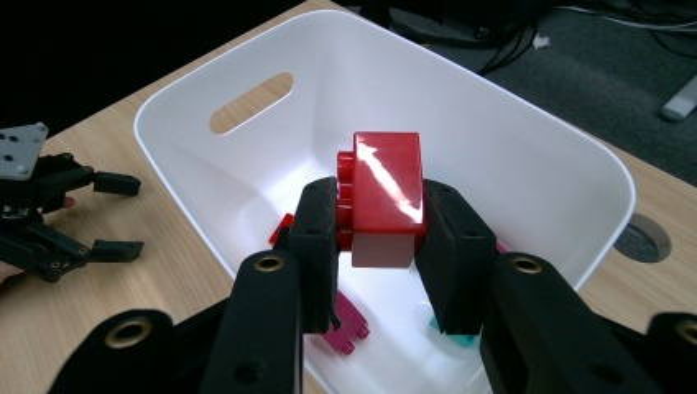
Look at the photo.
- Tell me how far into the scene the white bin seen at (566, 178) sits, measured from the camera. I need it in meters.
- 0.208 m.
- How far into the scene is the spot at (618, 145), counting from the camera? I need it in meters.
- 1.146 m.
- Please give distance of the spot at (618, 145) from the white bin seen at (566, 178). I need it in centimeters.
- 121.1 cm.
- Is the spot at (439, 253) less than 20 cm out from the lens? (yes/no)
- Yes.
